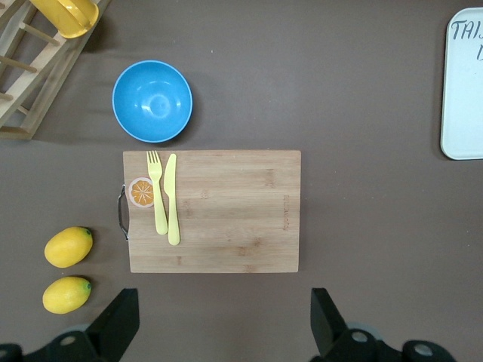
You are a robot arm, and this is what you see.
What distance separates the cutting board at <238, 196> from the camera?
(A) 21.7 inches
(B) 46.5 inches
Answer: (A)
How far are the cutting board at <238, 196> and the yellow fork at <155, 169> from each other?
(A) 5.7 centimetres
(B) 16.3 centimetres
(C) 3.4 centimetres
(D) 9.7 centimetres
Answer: (B)
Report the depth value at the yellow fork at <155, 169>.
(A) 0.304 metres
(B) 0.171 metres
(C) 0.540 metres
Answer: (C)
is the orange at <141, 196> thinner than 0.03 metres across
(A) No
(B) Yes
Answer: (A)
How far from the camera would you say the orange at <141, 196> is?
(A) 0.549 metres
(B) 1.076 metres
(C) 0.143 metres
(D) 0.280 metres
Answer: (A)
